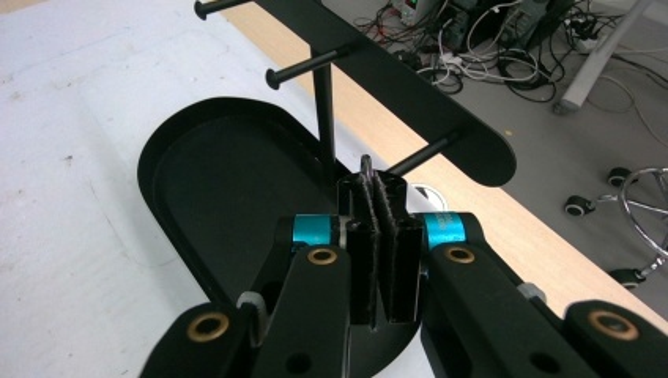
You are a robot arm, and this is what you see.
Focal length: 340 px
what depth is the upright post located at x=325, y=111 at
I need it in inches.
9.2
Work out whether the spot at x=577, y=79 or the spot at x=530, y=210 is the more distant one.
spot at x=577, y=79
What's the depth of the spot at x=649, y=159 in this frame (inches)?
48.0
How much is the distance from the upright post located at x=325, y=111 to the spot at x=158, y=123 (inches)?
9.0
